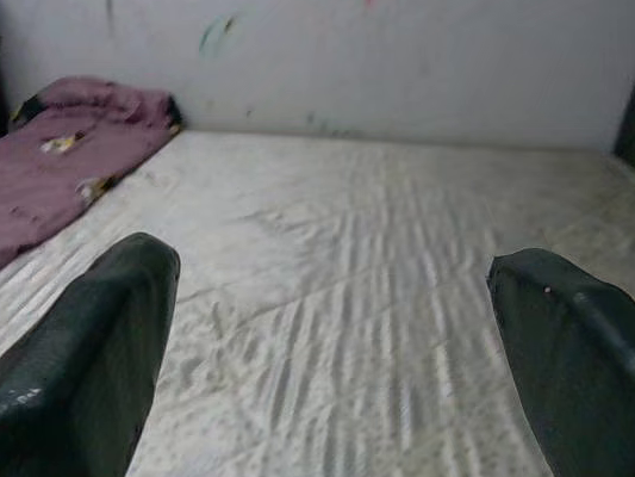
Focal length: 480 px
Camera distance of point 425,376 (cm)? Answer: 62.2 centimeters.
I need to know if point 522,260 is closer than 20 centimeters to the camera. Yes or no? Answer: Yes.
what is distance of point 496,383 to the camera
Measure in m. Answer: 0.619 meters.
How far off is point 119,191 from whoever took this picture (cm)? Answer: 107.3 centimeters.
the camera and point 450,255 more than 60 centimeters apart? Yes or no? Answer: Yes.
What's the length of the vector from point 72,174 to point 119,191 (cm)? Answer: 11.9 centimeters.
